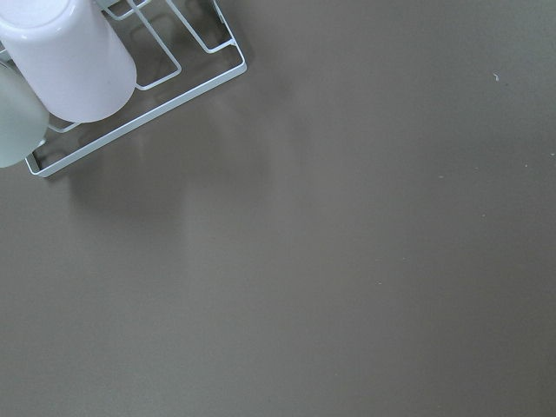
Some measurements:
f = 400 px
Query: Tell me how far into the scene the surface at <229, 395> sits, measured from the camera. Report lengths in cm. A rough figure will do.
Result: 36 centimetres
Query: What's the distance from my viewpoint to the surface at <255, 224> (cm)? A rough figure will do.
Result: 37 centimetres
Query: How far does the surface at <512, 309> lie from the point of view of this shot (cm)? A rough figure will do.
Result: 35 centimetres
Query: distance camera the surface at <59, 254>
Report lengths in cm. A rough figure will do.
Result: 38 centimetres
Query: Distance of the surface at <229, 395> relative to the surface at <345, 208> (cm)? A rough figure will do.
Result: 20 centimetres
